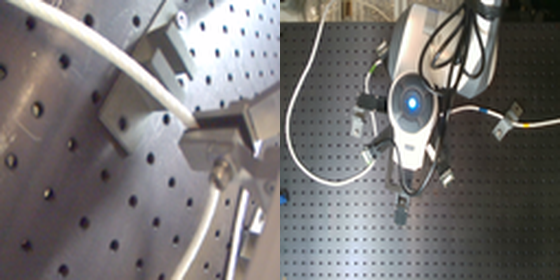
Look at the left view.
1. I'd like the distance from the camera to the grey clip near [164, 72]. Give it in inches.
The depth is 5.5 inches.
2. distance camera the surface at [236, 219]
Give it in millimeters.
Roughly 234 millimeters from the viewpoint.
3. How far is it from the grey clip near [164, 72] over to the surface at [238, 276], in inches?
Estimated: 7.7 inches.
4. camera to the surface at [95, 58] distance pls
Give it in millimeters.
It's roughly 142 millimeters from the lens.
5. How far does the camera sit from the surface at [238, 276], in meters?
Roughly 0.241 meters from the viewpoint.
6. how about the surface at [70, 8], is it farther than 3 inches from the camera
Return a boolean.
true
